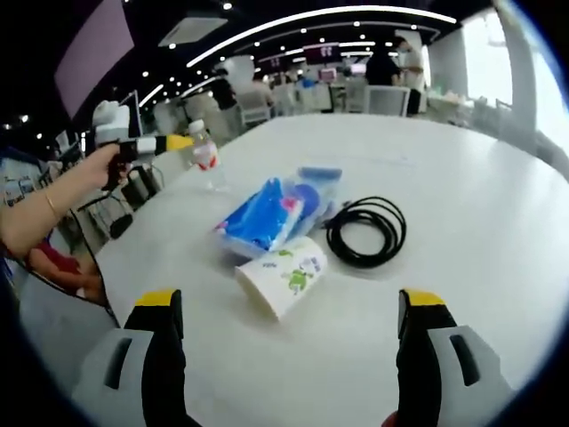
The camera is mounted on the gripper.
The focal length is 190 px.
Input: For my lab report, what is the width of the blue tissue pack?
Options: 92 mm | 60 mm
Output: 92 mm
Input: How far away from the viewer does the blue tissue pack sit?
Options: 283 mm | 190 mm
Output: 283 mm
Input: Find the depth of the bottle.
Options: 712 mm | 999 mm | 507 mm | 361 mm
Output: 361 mm
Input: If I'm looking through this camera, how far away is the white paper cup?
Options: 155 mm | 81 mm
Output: 155 mm
